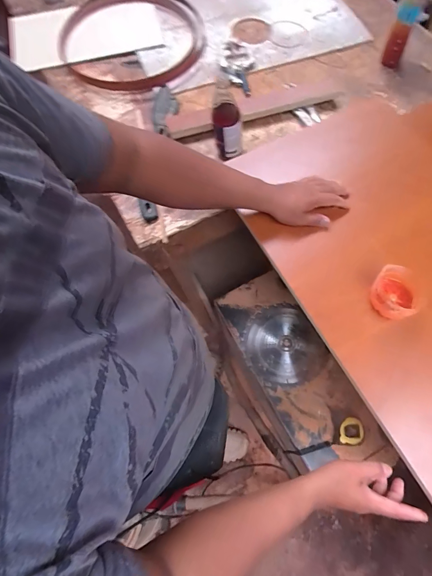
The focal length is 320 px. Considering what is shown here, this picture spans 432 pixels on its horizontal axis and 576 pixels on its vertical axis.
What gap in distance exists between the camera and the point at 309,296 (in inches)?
21.36

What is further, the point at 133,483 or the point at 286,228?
the point at 286,228

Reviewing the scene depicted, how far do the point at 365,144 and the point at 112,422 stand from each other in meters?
0.700

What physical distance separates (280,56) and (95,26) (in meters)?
0.523

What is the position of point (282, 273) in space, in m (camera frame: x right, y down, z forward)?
(0.124, -0.022, 0.564)

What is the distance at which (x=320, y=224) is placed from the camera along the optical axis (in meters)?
0.577

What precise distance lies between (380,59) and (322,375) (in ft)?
2.812

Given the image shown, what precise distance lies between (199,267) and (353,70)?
0.882 m

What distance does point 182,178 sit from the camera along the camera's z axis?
19.56 inches

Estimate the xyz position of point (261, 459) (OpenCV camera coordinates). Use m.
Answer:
(0.194, 0.702, 1.237)

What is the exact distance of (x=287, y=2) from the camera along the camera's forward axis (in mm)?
971

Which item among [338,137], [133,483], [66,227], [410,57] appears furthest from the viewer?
[410,57]

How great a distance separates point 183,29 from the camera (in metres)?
0.945

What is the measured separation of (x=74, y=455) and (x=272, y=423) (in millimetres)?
1214

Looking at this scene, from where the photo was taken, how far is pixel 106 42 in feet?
3.319

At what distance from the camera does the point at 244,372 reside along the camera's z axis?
4.557 ft

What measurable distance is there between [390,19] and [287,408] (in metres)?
1.112

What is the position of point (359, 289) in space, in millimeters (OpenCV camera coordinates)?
(255, 5, 530)

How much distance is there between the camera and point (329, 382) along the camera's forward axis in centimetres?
81.0

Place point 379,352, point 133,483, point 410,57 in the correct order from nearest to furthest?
1. point 133,483
2. point 379,352
3. point 410,57

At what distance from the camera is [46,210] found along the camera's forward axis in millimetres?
254

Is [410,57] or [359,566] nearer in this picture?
[410,57]

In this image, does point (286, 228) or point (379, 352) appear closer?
point (379, 352)
